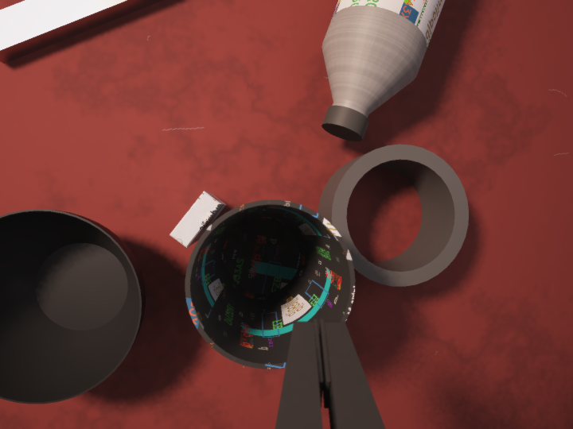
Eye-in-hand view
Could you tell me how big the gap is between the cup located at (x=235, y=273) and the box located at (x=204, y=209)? 0.7 cm.
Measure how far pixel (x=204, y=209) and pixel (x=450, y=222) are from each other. 16.9 cm.
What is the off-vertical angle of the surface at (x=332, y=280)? 3°.
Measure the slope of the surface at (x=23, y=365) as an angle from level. 67°.
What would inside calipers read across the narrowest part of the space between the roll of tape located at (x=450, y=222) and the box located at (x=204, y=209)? 7.2 cm.
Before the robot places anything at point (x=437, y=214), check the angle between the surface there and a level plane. 90°.
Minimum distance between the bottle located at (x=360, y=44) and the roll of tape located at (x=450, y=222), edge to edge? 1.0 cm.
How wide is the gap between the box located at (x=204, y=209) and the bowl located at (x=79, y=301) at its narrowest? 2.7 cm.
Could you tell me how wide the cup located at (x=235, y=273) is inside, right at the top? 7.8 cm.
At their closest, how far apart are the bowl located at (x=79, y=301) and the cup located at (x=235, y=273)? 3.7 cm.
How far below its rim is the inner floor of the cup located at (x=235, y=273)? 10.3 cm.
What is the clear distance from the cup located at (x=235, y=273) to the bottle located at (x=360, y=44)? 6.5 cm.
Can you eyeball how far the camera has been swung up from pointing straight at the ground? 6°.
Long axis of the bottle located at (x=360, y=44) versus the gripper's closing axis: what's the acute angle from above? 69°.
